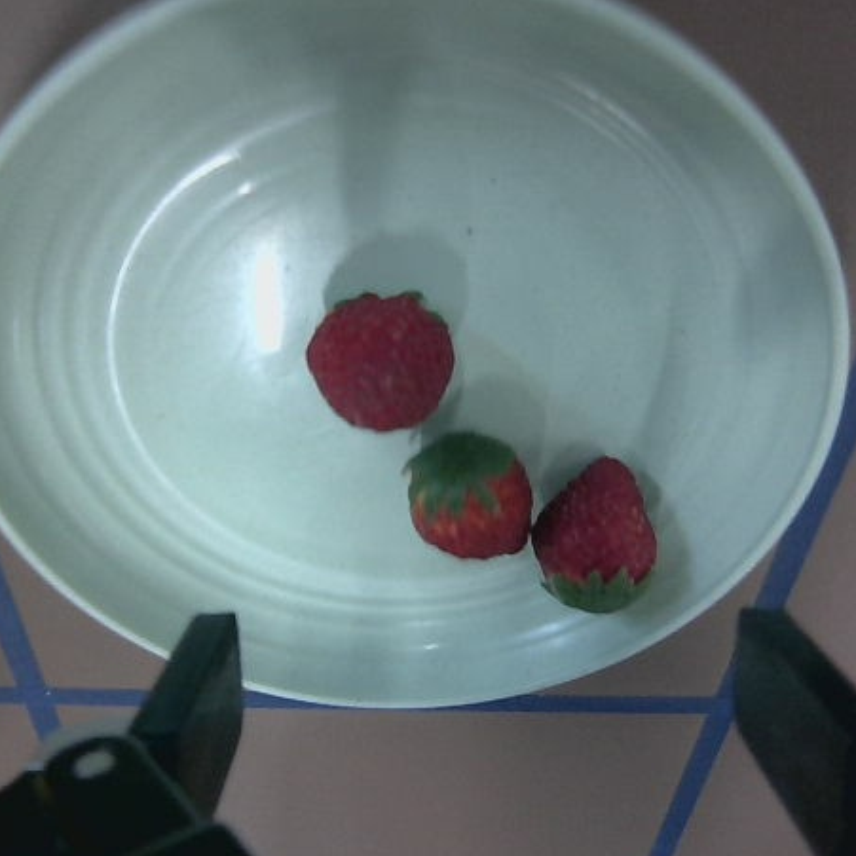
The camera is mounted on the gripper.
Question: relative position of the plate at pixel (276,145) wrt fingertips in gripper coords
I need it in centimetres. Roughly is fine.
Answer: I'd say 4 centimeters to the left, 9 centimeters up and 3 centimeters forward.

Question: What does the arm have to do, in the gripper's frame, to bring its fingertips to the strawberry at pixel (380,353)? I need it in centimetres. Roughly is fine.
Answer: Head 2 centimeters to the left, 5 centimeters up and 3 centimeters forward.

